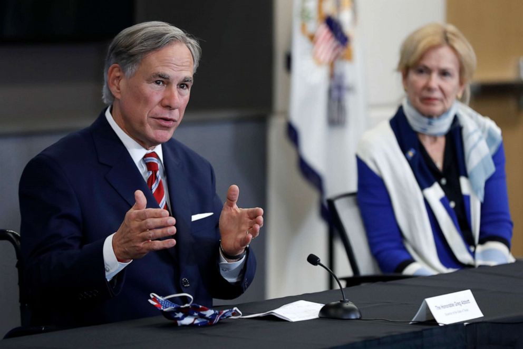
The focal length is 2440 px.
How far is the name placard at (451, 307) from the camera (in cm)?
393.7
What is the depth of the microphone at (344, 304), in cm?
397.5
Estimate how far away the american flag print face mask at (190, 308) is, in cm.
392.3
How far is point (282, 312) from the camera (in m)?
4.005
